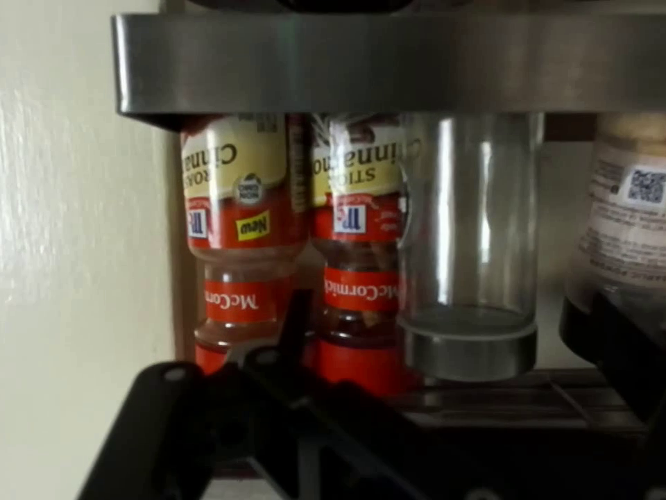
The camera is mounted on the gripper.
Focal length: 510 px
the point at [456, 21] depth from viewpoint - 5.0 inches
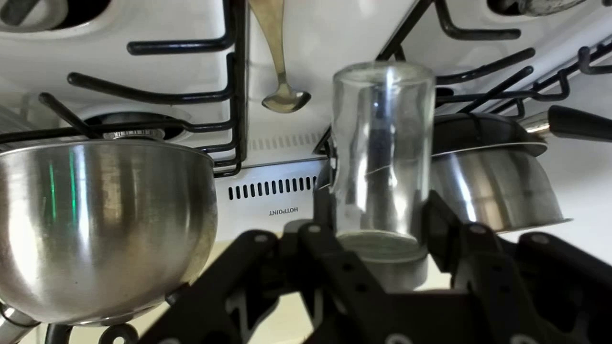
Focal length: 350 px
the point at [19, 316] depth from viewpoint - 12.4 inches
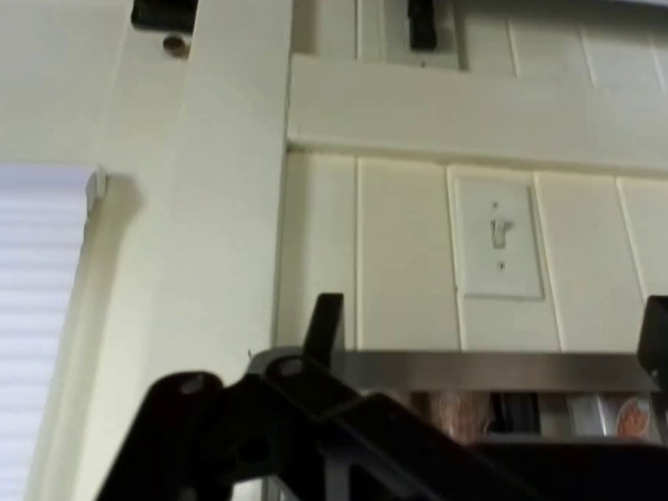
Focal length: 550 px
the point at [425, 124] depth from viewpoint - 20.3 inches
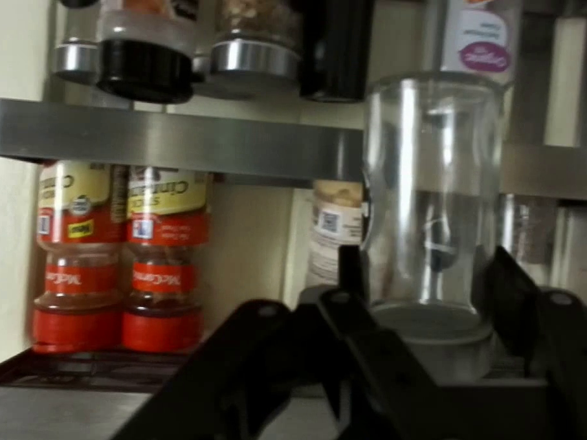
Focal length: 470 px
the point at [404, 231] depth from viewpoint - 5.6 inches
